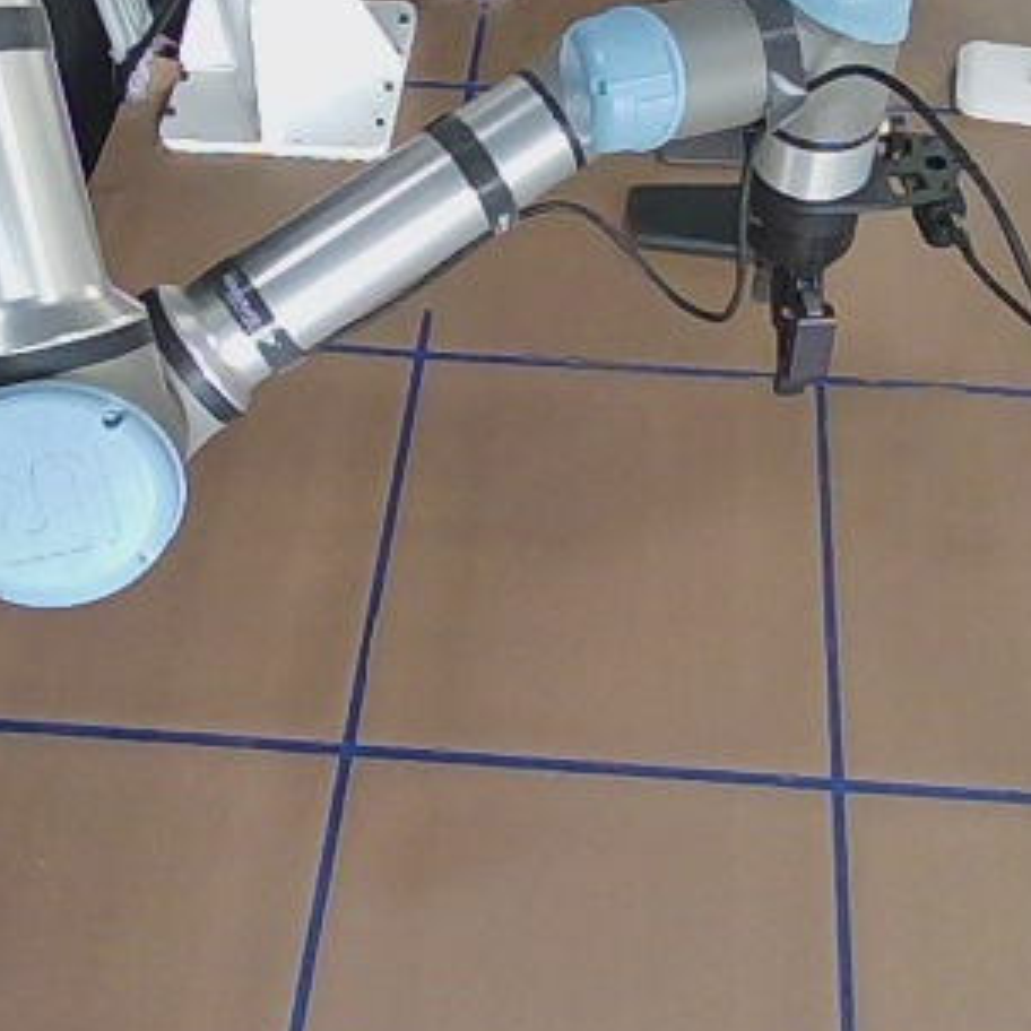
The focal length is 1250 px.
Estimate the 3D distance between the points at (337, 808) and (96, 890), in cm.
18.8
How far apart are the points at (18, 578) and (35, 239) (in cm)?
16.2
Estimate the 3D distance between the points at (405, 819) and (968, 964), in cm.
44.0
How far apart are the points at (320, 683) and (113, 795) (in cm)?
18.1
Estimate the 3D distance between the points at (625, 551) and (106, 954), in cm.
51.8
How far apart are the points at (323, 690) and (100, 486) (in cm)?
49.8
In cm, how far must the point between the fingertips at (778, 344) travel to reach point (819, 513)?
27.4
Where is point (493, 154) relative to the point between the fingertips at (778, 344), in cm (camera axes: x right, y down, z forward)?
-20.0, -11.0, -15.6
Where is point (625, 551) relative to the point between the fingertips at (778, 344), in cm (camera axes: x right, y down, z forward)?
-10.7, 17.7, 19.5
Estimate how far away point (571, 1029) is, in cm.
90.6
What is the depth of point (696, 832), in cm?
98.5
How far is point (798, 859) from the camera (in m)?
0.975
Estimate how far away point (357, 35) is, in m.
1.403
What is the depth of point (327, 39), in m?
1.374
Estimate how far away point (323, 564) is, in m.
1.121
